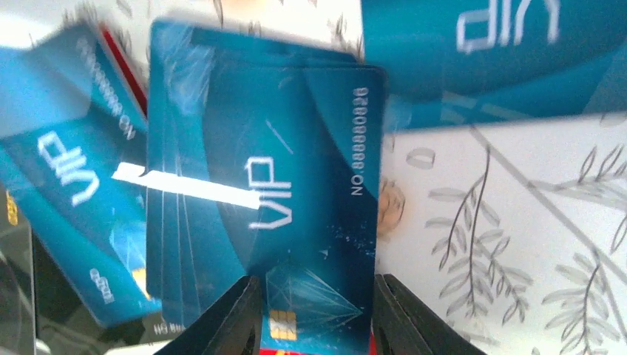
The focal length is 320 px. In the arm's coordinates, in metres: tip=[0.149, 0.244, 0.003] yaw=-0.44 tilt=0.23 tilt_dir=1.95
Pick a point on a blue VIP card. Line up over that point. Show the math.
Blue VIP card: at (72, 131)
Spot straight below the gripper: (321, 293)
Error right in the image: about -0.072 m
Error up in the image: about 0.049 m
Image right, in the arm's axes = (cos(yaw), sin(yaw)) = (cos(-0.44), sin(-0.44)) = (0.905, -0.426)
Image up, in the arm's axes = (-sin(yaw), cos(yaw)) = (0.426, 0.905)
Move = error right * image right + error up * image up = -0.072 * (0.905, -0.426) + 0.049 * (0.426, 0.905) = (-0.044, 0.075) m
New position = tip + move = (0.149, 0.244) + (-0.044, 0.075) = (0.105, 0.319) m
Length of the move = sqrt((-0.044)^2 + 0.075^2) = 0.087 m
Lined up to begin with (within 0.02 m)? 0.087 >= 0.02, so no
